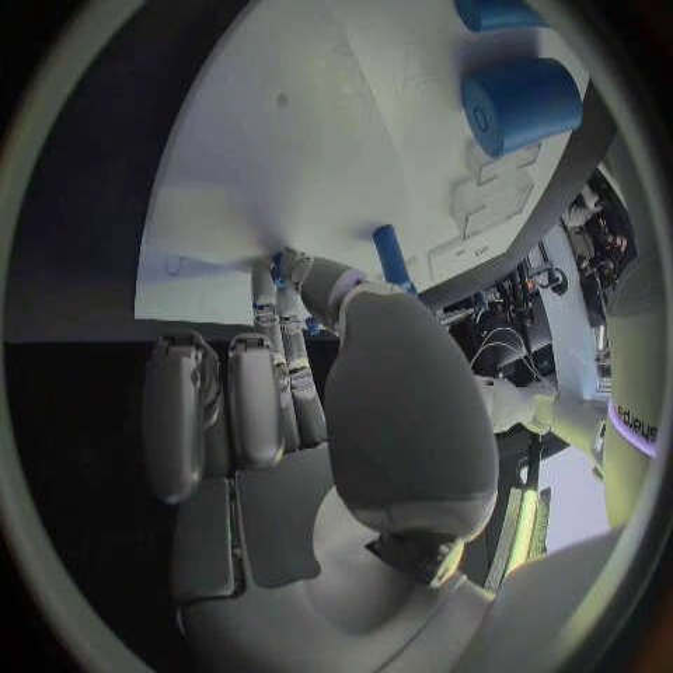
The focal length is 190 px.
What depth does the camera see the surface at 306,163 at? 73 mm
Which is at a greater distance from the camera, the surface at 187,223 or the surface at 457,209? the surface at 457,209
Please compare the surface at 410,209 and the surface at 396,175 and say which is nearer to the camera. the surface at 396,175
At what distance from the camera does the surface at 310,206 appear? 98 mm
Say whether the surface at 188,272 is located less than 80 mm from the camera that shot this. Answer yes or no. no
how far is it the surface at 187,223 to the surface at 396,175 117 mm
